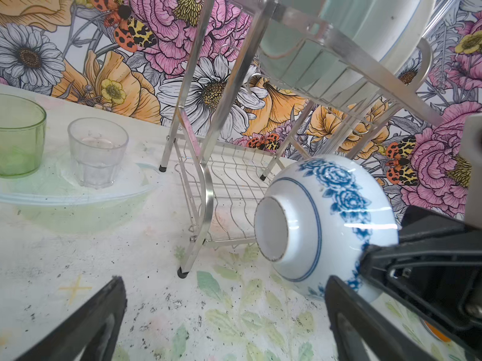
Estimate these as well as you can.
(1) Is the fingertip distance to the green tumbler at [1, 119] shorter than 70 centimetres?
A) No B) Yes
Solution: B) Yes
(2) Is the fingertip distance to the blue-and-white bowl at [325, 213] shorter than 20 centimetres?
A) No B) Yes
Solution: B) Yes
